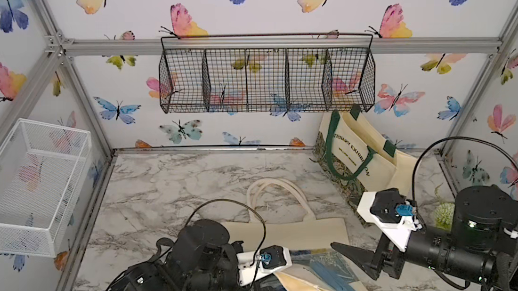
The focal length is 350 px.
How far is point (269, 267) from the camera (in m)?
0.54
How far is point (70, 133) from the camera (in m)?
0.78
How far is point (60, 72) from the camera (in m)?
0.98
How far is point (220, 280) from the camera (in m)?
0.56
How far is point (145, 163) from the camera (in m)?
1.21
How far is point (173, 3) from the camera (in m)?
0.90
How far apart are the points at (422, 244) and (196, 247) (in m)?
0.30
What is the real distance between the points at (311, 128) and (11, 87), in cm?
83.5
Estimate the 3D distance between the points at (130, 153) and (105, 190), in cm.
18.7
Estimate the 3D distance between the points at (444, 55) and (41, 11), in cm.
106.8
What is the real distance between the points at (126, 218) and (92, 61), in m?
0.46
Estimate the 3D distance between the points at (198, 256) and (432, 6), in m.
0.86
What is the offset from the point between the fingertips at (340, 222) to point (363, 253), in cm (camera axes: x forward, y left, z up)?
-7.0, -1.5, -3.5
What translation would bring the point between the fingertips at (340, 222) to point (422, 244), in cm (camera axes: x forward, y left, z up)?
-8.8, -8.8, -2.0
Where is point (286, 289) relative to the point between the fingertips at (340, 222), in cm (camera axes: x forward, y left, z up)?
3.3, 8.1, -11.5
